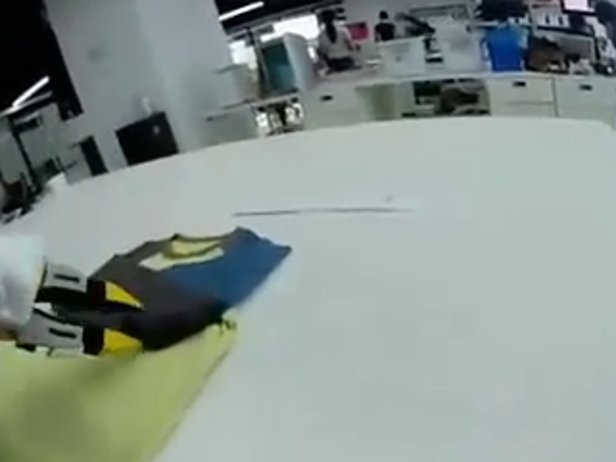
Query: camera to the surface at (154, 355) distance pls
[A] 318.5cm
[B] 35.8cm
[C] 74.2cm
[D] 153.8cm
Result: B
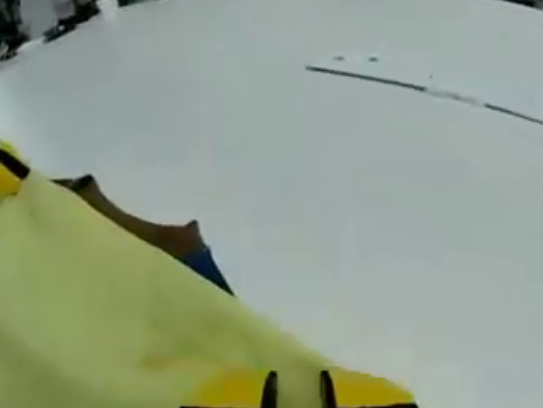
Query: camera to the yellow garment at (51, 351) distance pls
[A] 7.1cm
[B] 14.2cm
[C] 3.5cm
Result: B
